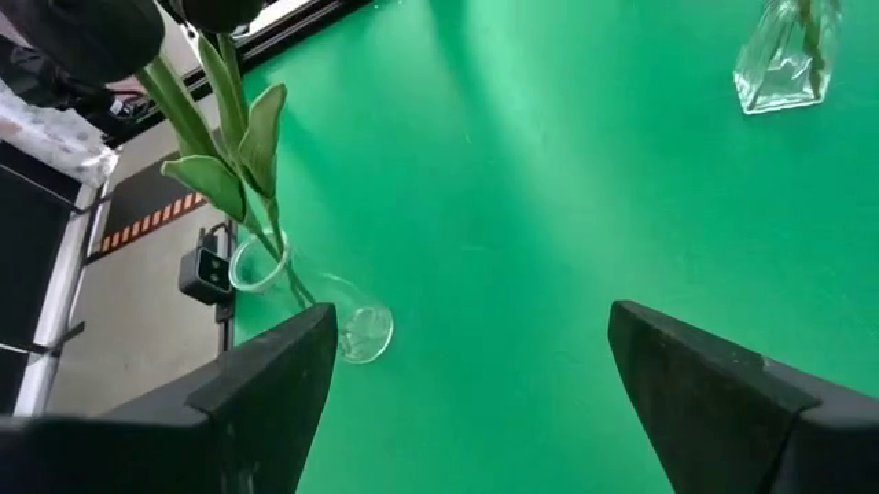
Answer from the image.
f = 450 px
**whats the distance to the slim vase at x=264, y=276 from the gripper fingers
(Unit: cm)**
22.4 centimetres

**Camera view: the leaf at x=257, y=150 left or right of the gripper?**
left

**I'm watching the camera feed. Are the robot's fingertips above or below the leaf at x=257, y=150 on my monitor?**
below

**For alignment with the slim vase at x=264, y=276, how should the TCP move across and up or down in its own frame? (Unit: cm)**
12.6 centimetres left and 6.6 centimetres down

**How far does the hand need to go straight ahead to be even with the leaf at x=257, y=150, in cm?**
10.2 centimetres

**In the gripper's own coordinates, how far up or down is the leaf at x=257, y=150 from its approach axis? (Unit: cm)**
2.6 centimetres up

